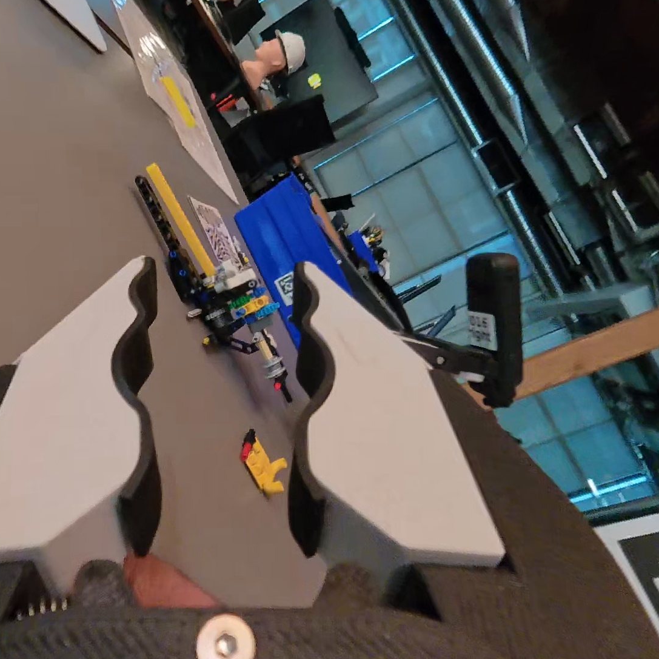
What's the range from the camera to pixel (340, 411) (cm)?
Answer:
8.7 cm
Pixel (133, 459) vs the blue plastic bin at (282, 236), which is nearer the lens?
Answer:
Pixel (133, 459)
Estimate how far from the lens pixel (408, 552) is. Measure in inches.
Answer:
2.6 in
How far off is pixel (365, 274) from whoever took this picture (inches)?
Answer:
75.8 in
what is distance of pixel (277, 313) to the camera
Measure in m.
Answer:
0.691 m
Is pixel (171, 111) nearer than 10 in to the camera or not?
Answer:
No
